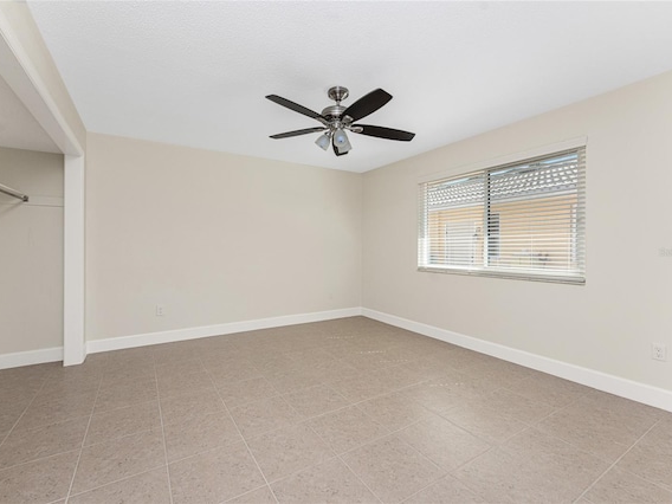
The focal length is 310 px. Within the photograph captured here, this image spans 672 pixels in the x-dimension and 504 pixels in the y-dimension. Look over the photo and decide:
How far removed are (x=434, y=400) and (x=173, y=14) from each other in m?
3.16

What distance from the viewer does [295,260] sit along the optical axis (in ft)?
16.0

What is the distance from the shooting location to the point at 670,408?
2.41 metres

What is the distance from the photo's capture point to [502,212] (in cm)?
355

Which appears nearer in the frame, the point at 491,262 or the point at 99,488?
the point at 99,488

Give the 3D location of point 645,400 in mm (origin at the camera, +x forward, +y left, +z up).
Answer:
(2522, -2401, -1156)

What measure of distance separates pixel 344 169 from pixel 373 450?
428 cm

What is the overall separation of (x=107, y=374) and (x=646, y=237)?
15.7 feet

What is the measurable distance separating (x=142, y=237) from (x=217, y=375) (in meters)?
2.02

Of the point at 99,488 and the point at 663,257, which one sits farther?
the point at 663,257

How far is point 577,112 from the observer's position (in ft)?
9.51

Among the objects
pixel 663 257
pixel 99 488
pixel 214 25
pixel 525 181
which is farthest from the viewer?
pixel 525 181

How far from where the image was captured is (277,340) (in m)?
4.00

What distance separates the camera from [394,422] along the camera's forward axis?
7.13 ft

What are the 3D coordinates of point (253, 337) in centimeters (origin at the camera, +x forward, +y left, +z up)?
(409, 110, -114)

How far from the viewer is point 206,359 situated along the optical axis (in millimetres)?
3304

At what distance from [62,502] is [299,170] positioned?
432 centimetres

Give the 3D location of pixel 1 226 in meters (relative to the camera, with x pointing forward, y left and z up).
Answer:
(2.99, 3.38, 0.26)

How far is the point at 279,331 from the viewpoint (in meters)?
4.39

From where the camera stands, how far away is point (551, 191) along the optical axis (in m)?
3.11

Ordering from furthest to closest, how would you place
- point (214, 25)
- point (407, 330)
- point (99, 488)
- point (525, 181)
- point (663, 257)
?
point (407, 330), point (525, 181), point (663, 257), point (214, 25), point (99, 488)

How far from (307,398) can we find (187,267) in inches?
97.4
